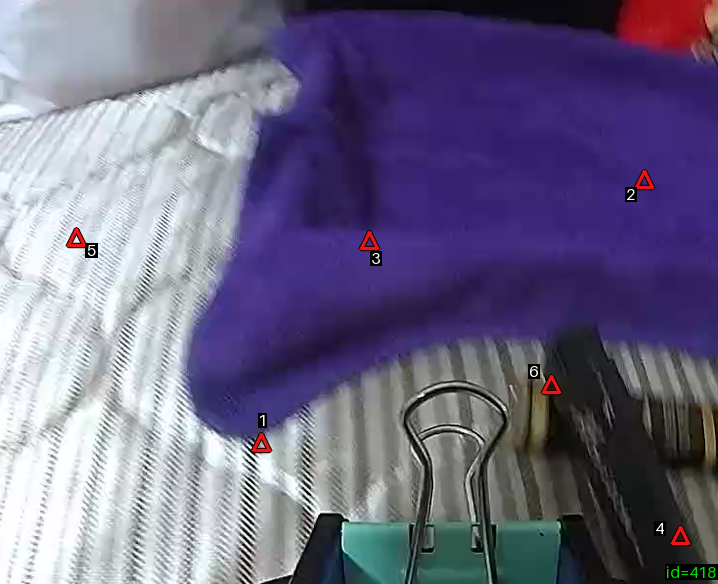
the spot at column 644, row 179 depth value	26.1 cm
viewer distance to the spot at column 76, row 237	23.6 cm
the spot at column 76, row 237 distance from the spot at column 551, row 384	19.7 cm
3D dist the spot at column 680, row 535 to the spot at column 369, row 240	11.5 cm
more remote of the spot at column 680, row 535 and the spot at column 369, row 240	the spot at column 369, row 240
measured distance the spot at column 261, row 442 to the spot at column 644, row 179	21.2 cm
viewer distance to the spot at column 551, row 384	16.3 cm
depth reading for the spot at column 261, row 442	16.6 cm
